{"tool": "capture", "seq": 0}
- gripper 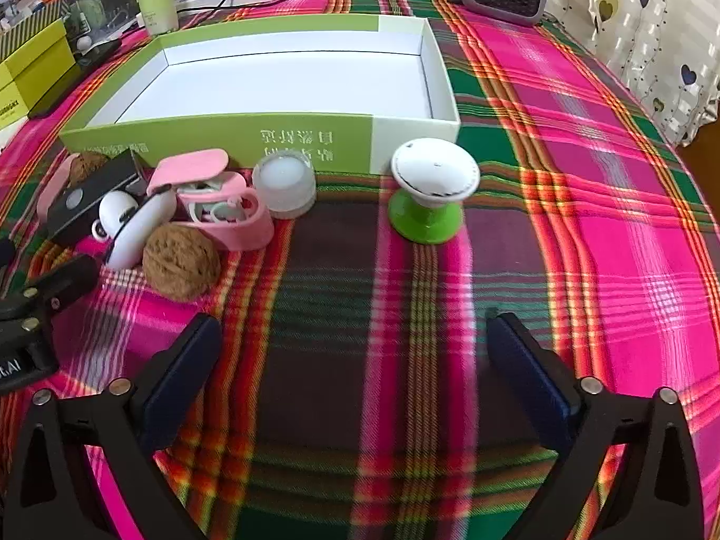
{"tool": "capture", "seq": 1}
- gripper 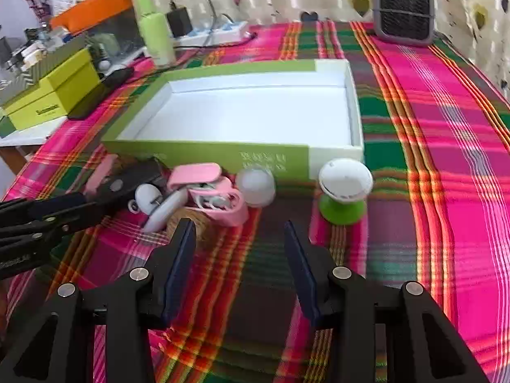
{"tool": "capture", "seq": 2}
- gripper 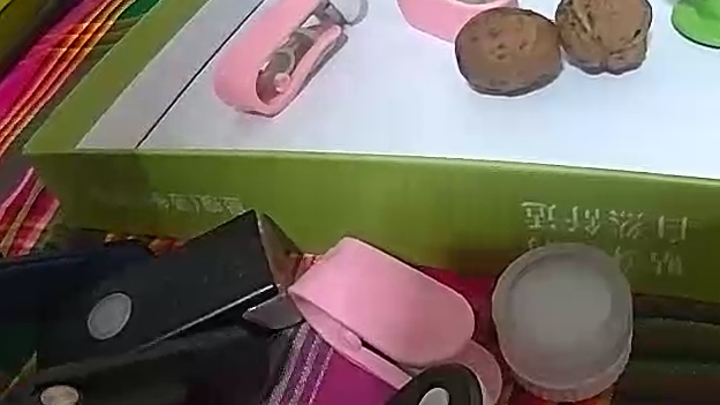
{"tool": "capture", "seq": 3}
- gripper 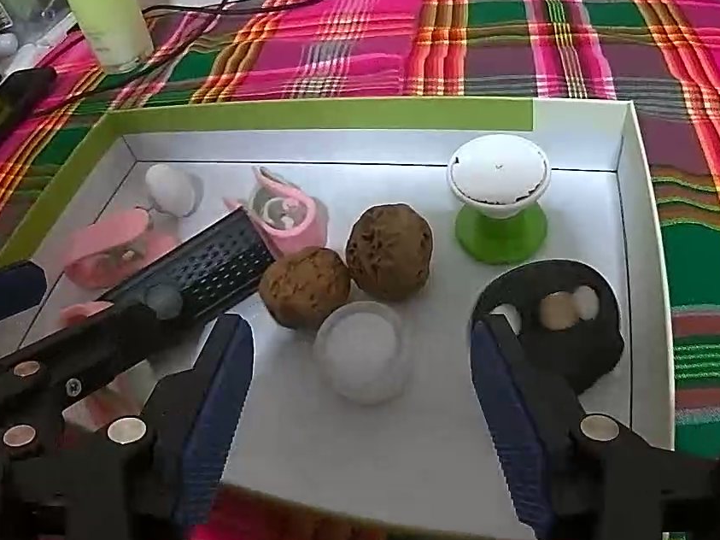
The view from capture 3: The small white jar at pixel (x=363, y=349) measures 0.027 m across.
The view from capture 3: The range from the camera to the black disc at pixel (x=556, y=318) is 0.135 m.
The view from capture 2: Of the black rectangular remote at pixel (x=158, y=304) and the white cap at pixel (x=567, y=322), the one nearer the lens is the white cap.
